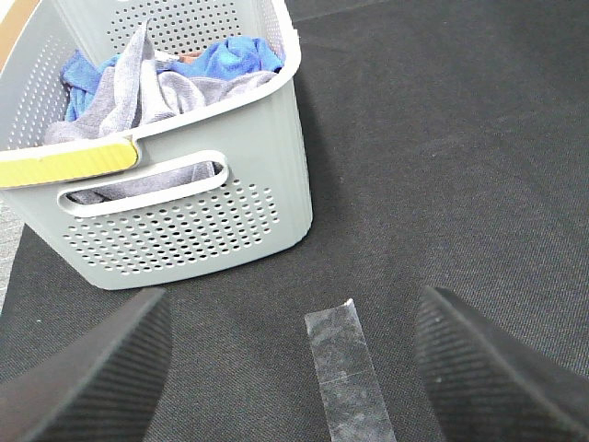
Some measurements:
alignment move for the grey-purple towel near (176, 97)? If something is missing from the image, reply "skip".
Answer:
Left by 10.8 cm and up by 0.9 cm.
Estimate the distance from the fingertips to the grey basket near (185, 231). If something is missing from the image, reply "skip".
Answer:
26.7 cm.
